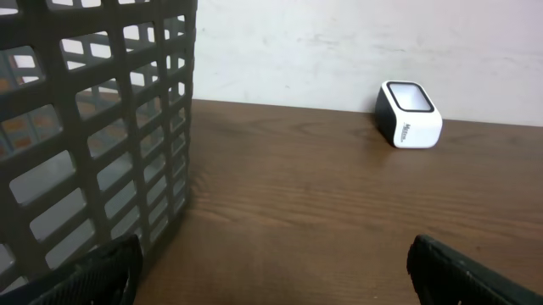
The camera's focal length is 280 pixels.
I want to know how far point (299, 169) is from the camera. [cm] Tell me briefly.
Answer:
Looks like 41.9 centimetres.
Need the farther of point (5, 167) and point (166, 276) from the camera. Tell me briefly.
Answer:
Point (166, 276) sits farther back.
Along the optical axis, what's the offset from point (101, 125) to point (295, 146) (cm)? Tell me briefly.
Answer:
It's 33.2 centimetres deeper.
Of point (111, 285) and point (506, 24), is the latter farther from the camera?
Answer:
yes
